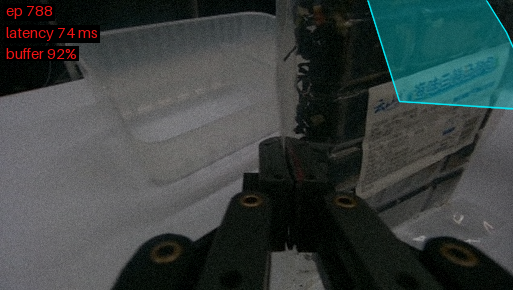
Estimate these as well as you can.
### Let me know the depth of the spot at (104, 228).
Maybe 18.9 centimeters.

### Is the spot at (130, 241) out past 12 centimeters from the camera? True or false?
True

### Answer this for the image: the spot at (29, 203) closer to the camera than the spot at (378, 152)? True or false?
False

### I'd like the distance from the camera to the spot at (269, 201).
That's 7.2 centimeters.

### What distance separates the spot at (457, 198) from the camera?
Estimated at 23.1 centimeters.

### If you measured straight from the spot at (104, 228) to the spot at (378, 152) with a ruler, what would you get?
About 18.9 centimeters.

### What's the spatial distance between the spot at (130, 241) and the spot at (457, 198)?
Estimated: 27.3 centimeters.

